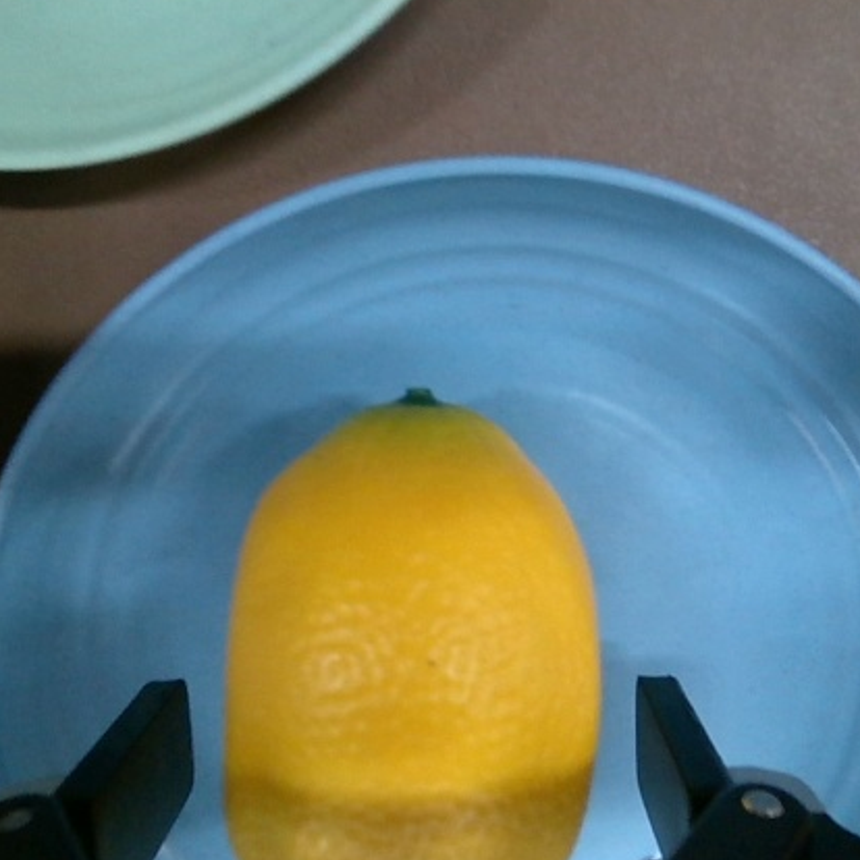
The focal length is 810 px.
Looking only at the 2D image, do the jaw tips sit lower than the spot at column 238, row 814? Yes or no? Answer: No.
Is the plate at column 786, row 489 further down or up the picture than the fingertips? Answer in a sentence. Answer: The plate at column 786, row 489 is further up in the picture.
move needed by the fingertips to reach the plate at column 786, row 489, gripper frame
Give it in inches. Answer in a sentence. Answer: The fingertips will meet the plate at column 786, row 489 after a gripper-frame move of 2.8 in to the right, 1.8 in up and 0.3 in back.
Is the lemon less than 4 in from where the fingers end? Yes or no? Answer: yes
